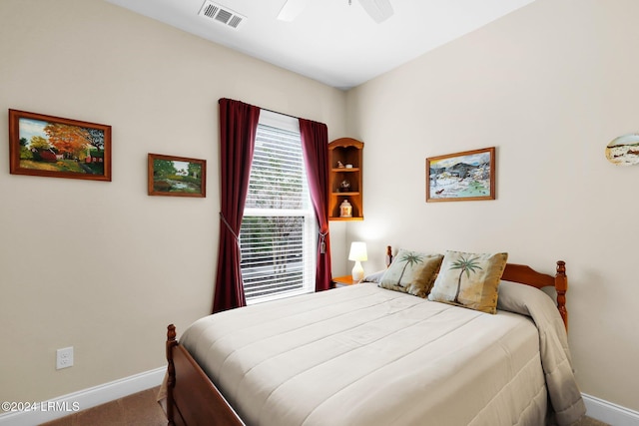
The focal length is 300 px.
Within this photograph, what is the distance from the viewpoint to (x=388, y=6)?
174cm

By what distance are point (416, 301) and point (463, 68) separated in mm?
2101

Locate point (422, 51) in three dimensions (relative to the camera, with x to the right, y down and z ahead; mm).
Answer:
(1014, -1588, 2955)

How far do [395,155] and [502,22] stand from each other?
55.2 inches

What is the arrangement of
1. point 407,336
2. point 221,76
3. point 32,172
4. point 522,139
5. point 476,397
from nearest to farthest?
point 476,397 < point 407,336 < point 32,172 < point 522,139 < point 221,76

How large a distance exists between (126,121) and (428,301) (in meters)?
2.68

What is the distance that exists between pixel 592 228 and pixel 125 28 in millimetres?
3684

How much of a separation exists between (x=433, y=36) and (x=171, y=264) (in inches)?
120

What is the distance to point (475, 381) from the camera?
50.6 inches

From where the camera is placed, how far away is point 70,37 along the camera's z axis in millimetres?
2107

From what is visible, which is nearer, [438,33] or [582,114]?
[582,114]

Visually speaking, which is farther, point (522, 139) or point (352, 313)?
point (522, 139)

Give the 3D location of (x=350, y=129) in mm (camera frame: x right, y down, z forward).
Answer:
(399, -1064, 3818)

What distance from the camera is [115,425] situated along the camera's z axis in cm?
195

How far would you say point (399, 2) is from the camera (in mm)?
2254

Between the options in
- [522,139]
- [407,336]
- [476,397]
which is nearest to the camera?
[476,397]

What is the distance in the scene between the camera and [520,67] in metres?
2.36

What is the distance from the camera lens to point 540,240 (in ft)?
7.38

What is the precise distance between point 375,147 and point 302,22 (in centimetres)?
152

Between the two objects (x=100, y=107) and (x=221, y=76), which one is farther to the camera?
(x=221, y=76)

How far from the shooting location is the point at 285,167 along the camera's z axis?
10.9ft

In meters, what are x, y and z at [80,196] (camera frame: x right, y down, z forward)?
(-1.69, -0.12, 2.13)

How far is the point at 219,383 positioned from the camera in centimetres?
138
